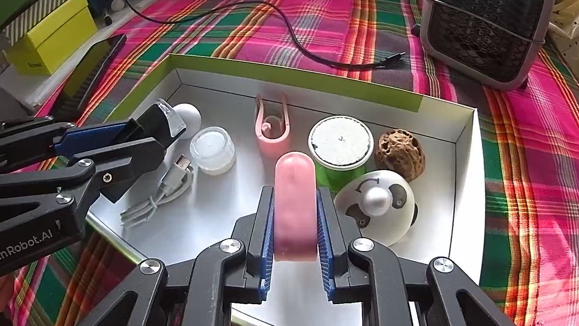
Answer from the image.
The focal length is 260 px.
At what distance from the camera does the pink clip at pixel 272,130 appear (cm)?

16.6

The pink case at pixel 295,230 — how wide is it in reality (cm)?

1.7

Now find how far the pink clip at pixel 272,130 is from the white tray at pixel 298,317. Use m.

0.111

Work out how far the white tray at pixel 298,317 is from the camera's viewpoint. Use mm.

105

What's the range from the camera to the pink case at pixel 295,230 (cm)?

9.7

